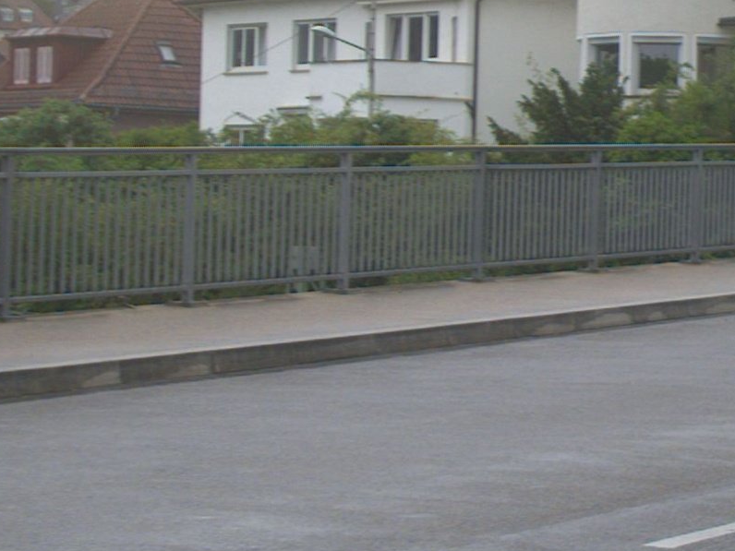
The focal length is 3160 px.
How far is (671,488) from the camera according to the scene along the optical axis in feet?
43.9

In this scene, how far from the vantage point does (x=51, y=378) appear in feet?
60.9

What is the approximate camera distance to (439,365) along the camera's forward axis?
2055 cm

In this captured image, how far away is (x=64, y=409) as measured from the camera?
1751 centimetres

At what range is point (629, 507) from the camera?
41.6ft

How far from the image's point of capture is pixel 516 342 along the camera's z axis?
22.5 metres

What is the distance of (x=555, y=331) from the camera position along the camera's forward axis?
23.8 metres

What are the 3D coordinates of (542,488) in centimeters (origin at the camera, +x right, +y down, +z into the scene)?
(73, 89, 1333)

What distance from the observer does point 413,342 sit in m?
22.0

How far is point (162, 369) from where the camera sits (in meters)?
19.6
